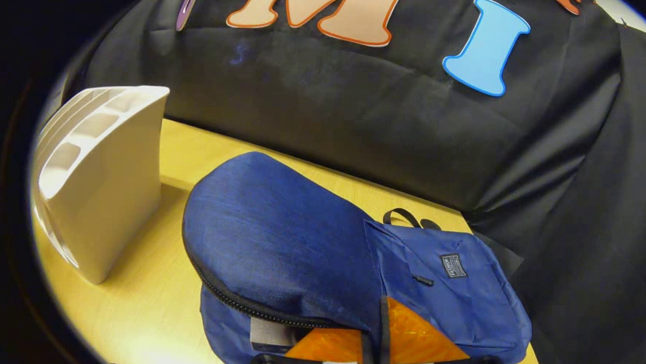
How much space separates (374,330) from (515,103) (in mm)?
594

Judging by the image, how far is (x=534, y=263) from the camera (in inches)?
17.48

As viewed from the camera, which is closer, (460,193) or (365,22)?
(365,22)

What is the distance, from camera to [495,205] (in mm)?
532

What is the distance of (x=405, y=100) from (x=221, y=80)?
17.97 inches

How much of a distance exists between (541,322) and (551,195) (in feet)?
1.421

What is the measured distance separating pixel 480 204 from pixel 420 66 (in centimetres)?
46.0

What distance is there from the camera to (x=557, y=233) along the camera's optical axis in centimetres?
39.4

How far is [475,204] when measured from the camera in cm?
56.3

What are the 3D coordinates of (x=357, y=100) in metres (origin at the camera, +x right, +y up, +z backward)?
(0.068, 0.202, -0.485)

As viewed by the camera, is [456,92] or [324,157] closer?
[456,92]

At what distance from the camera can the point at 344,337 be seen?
0.084 m

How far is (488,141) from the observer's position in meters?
0.455

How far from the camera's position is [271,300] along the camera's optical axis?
0.094m

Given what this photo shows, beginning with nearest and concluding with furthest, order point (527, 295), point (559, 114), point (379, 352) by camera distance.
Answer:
point (379, 352), point (559, 114), point (527, 295)

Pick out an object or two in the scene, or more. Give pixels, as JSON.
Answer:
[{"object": "bookshelf", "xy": [99, 183]}]

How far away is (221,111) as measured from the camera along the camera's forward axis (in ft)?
1.889

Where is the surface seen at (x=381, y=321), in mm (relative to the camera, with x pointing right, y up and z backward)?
(25, -79, -96)
